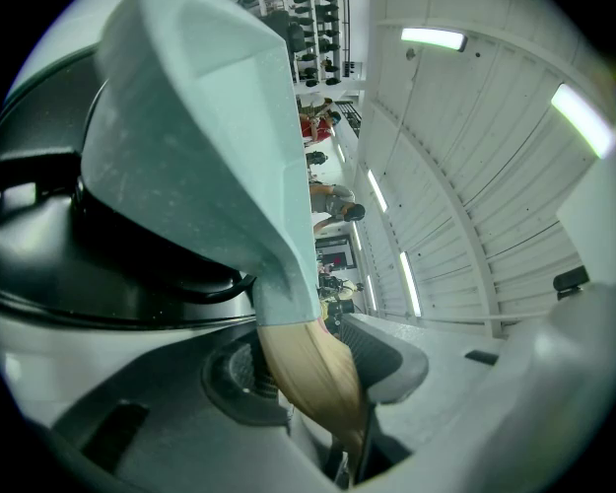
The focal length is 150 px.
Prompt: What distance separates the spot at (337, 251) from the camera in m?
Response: about 4.63 meters

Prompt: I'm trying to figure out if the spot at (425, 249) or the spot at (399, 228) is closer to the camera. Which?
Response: the spot at (425, 249)

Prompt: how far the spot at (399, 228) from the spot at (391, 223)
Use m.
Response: about 0.35 meters

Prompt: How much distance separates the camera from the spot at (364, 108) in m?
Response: about 2.67 meters

